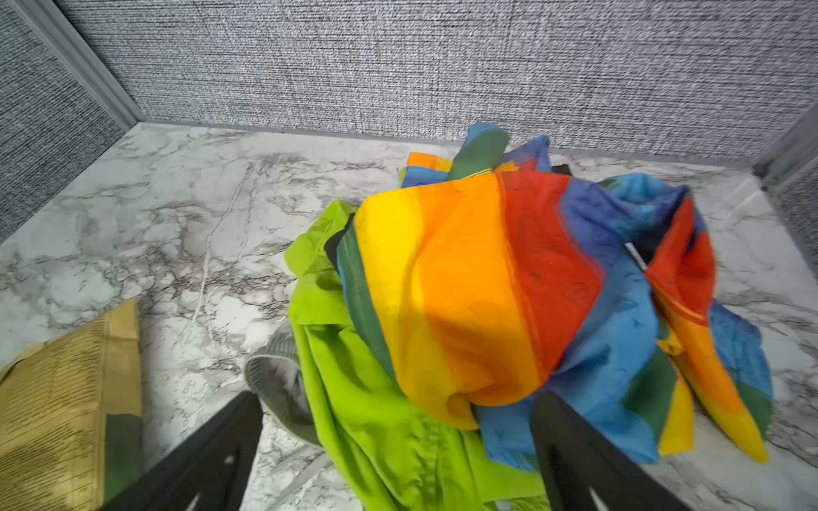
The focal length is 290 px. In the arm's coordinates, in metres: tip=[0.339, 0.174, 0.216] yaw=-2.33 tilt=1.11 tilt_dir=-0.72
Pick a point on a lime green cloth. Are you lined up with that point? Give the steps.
Lime green cloth: pixel (407, 462)
Where the gripper would land if lowered vertically: (411, 442)
Error right in the picture ≈ -0.002 m
Error up in the picture ≈ -0.011 m
Picture right, in the arm's axes = (cos(yaw), sin(yaw)) = (cos(-2.33), sin(-2.33)) = (-0.688, -0.725)
Picture up, in the arm's axes = (-sin(yaw), cos(yaw)) = (0.725, -0.688)
Move = error right × picture right + error up × picture up = -0.002 × (-0.688, -0.725) + (-0.011) × (0.725, -0.688) = (-0.007, 0.009) m
Goal = tip + move = (0.339, 0.174) + (-0.007, 0.009) = (0.332, 0.183) m
Length of the move = √((-0.007)² + 0.009²) = 0.011 m
Lined up (within 0.02 m)? 0.011 < 0.02, so yes
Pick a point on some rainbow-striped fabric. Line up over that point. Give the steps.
Rainbow-striped fabric: pixel (501, 295)
Where the gripper would land if lowered vertically: (411, 442)
Error right in the picture ≈ 0.057 m
Error up in the picture ≈ 0.059 m
Picture right, in the arm's axes = (cos(yaw), sin(yaw)) = (cos(-2.33), sin(-2.33)) = (-0.688, -0.725)
Picture up, in the arm's axes = (-sin(yaw), cos(yaw)) = (0.725, -0.688)
Move = error right × picture right + error up × picture up = 0.057 × (-0.688, -0.725) + 0.059 × (0.725, -0.688) = (0.004, -0.082) m
Goal = tip + move = (0.339, 0.174) + (0.004, -0.082) = (0.343, 0.092) m
Length of the move = √(0.004² + (-0.082)²) = 0.082 m
Lined up before moving (within 0.02 m)? 0.082 ≥ 0.02, so no
